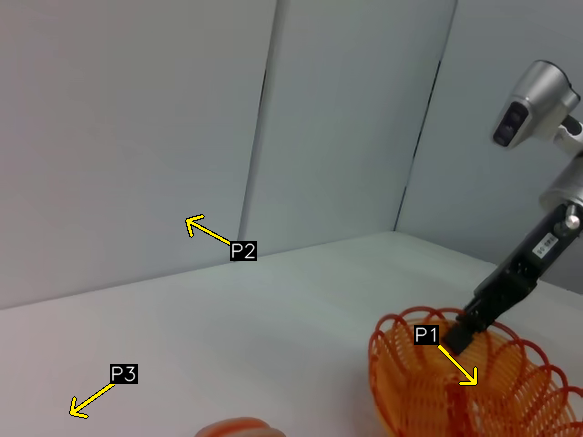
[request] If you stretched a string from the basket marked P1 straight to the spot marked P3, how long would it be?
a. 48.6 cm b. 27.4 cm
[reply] b.
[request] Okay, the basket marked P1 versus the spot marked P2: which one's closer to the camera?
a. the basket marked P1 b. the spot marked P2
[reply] a.
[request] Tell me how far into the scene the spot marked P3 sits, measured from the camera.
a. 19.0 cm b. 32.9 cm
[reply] b.
